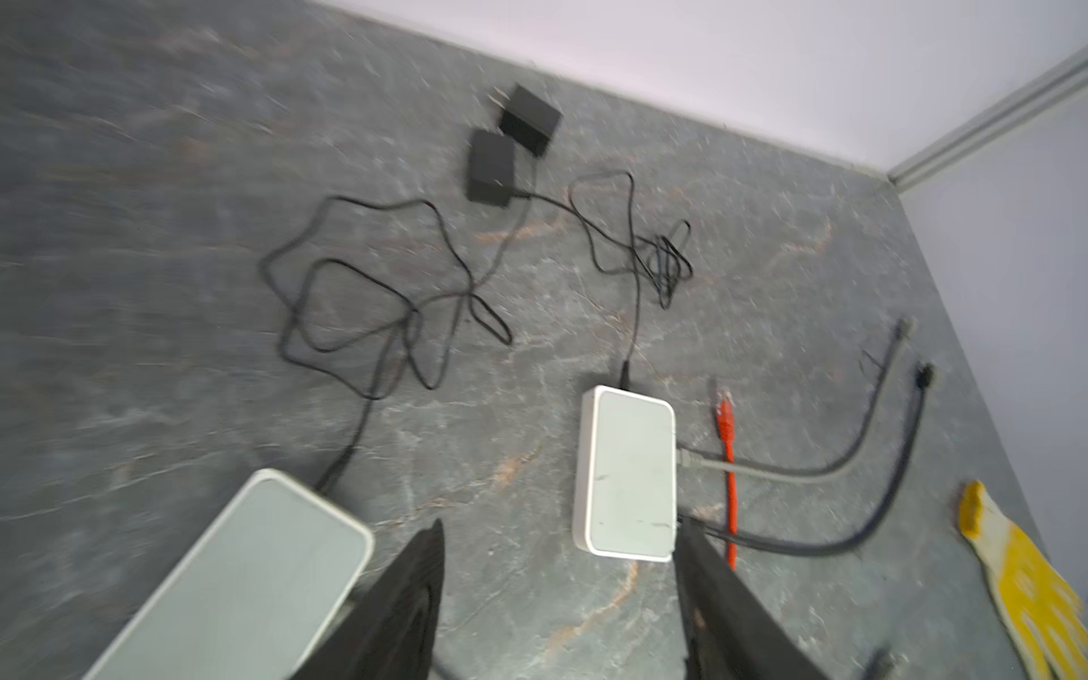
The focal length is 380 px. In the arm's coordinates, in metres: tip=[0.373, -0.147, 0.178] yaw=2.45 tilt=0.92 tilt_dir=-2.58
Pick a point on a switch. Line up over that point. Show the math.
Switch: at (627, 471)
Spot straight below the gripper: (446, 526)
Error right in the picture ≈ 0.118 m
Error up in the picture ≈ 0.032 m
Picture right, in the arm's axes = (cos(yaw), sin(yaw)) = (cos(2.45), sin(2.45)) = (-0.770, 0.638)
Picture up, in the arm's axes = (-sin(yaw), cos(yaw)) = (-0.638, -0.770)
Move = error right * picture right + error up * picture up = 0.118 * (-0.770, 0.638) + 0.032 * (-0.638, -0.770) = (-0.111, 0.051) m
Goal = tip + move = (0.373, -0.147) + (-0.111, 0.051) = (0.262, -0.096) m
Length of the move = sqrt((-0.111)^2 + 0.051^2) = 0.122 m
Lined up to begin with (within 0.02 m)? 0.122 >= 0.02, so no
